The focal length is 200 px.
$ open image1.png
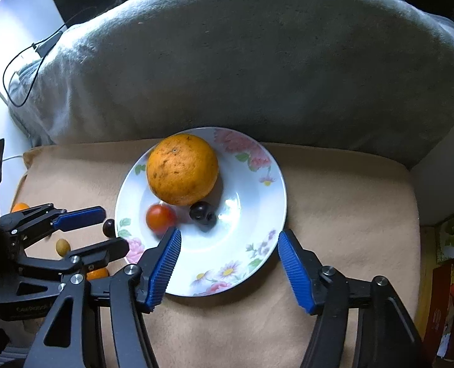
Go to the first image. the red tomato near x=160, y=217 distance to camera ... 18.7 cm
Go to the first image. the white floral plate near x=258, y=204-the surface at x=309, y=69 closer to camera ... the surface at x=309, y=69
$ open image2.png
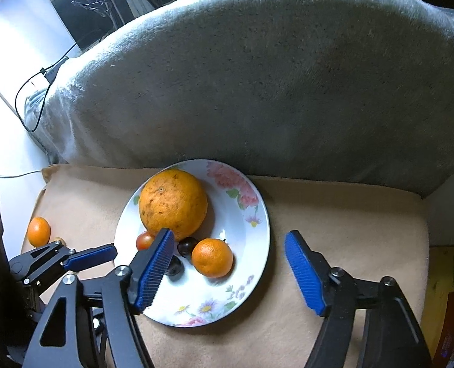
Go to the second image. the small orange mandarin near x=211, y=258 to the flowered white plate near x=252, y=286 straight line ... 4.2 cm
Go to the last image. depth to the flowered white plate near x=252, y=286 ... 13.8 cm
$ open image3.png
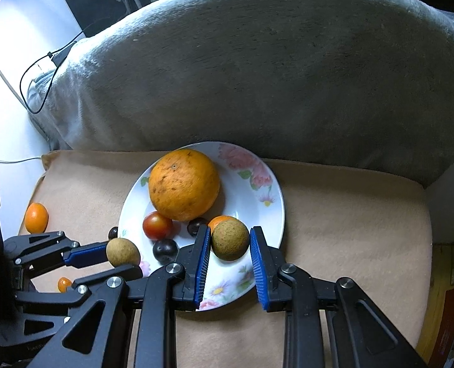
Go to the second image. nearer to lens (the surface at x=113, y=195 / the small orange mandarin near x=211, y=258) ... the small orange mandarin near x=211, y=258
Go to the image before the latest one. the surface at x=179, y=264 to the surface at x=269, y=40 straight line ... 20.4 cm
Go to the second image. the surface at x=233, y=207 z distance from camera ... 19.6 cm
